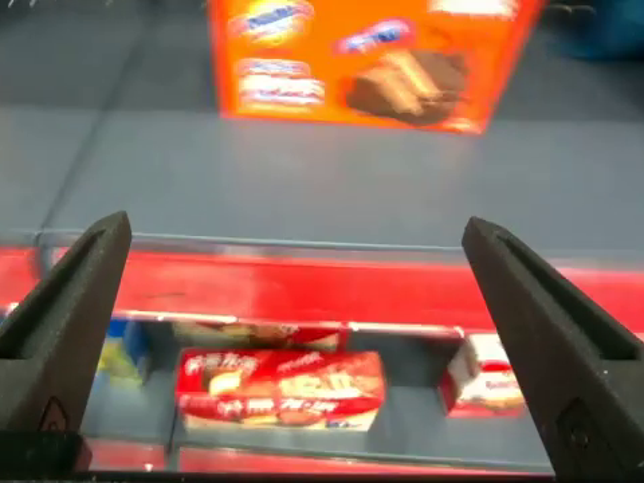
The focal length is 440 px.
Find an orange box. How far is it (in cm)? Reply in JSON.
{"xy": [388, 65], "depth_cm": 27.0}
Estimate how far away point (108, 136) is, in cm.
30.3
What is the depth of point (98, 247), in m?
0.104
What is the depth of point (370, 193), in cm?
26.2
